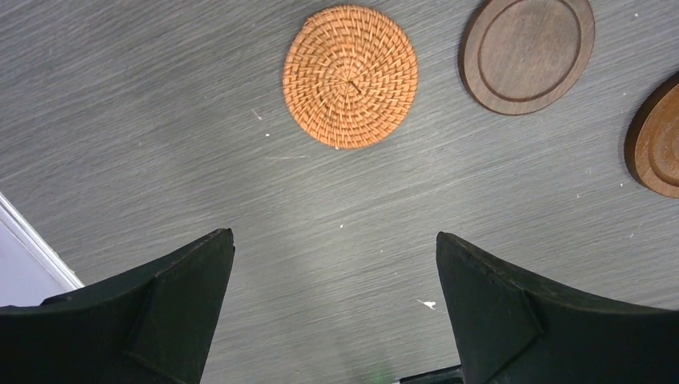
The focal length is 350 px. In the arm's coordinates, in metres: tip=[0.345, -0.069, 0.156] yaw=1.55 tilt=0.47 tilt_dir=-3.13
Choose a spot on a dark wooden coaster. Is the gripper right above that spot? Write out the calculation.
Dark wooden coaster: at (652, 143)
Spot straight below the gripper: (338, 147)
Offset right in the picture ≈ 0.240 m
Offset up in the picture ≈ 0.009 m
Picture right, in the arm's axes = (cos(yaw), sin(yaw)) = (cos(1.55), sin(1.55)) = (0.021, 1.000)
Picture up, in the arm's axes = (-sin(yaw), cos(yaw)) = (-1.000, 0.021)
Move = offset right × picture right + offset up × picture up = 0.240 × (0.021, 1.000) + 0.009 × (-1.000, 0.021) = (-0.004, 0.240) m
New position = tip + move = (0.345, -0.069) + (-0.004, 0.240) = (0.341, 0.171) m
Distance to move = √((-0.004)² + 0.240²) = 0.240 m
Lined up (within 0.02 m)? 0.240 ≥ 0.02, so no
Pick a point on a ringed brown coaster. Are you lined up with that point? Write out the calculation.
Ringed brown coaster: at (350, 71)
Spot straight below the gripper: (338, 147)
Offset right in the picture ≈ 0.008 m
Offset up in the picture ≈ 0.059 m
Picture right, in the arm's axes = (cos(yaw), sin(yaw)) = (cos(1.55), sin(1.55)) = (0.021, 1.000)
Picture up, in the arm's axes = (-sin(yaw), cos(yaw)) = (-1.000, 0.021)
Move = offset right × picture right + offset up × picture up = 0.008 × (0.021, 1.000) + 0.059 × (-1.000, 0.021) = (-0.059, 0.009) m
New position = tip + move = (0.345, -0.069) + (-0.059, 0.009) = (0.286, -0.060) m
Distance to move = √((-0.059)² + 0.009²) = 0.060 m
Lined up (within 0.02 m)? 0.060 ≥ 0.02, so no
